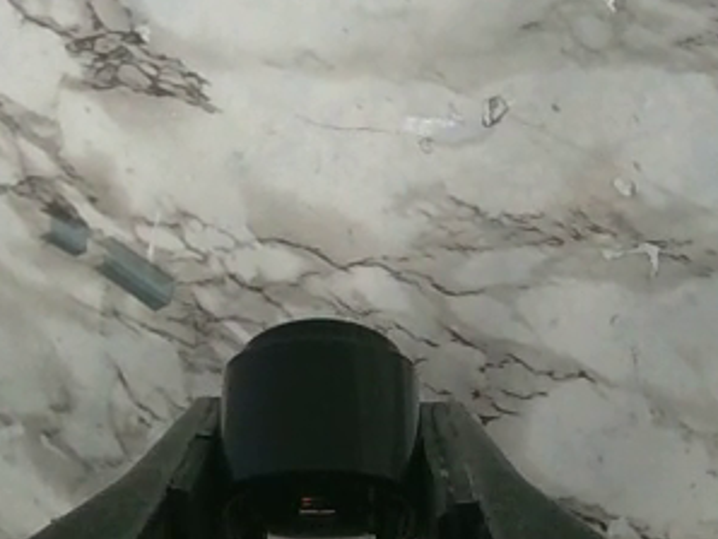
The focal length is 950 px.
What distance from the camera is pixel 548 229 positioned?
0.269 meters

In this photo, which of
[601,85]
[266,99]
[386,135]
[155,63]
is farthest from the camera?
[155,63]

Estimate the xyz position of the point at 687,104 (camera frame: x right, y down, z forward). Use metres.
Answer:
(0.082, -0.041, 0.236)

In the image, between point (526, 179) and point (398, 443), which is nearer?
point (398, 443)

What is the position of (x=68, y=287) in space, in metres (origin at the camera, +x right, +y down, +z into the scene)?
(-0.121, 0.008, 0.397)

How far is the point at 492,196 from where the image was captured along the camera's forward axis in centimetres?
27.5

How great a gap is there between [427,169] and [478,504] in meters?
0.194

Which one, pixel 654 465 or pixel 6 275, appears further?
pixel 6 275

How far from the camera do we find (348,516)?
0.122 m

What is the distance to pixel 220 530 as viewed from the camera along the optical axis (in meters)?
0.128

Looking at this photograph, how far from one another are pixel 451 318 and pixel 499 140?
0.199ft

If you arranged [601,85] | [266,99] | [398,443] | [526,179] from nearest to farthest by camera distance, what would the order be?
[398,443], [601,85], [526,179], [266,99]

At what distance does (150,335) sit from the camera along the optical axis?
379 mm

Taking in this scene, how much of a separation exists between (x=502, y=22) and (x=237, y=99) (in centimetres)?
9.9

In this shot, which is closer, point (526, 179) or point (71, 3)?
point (526, 179)

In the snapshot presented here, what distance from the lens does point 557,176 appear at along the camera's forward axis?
0.859ft

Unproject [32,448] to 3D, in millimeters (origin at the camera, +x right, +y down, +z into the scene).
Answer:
(-157, 86, 456)

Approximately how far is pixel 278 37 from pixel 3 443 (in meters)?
0.280

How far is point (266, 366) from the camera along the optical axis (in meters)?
0.125

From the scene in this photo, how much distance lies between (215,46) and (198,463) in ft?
0.726

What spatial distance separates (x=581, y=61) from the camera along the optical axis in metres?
0.247

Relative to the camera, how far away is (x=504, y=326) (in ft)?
0.943

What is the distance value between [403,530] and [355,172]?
185 mm
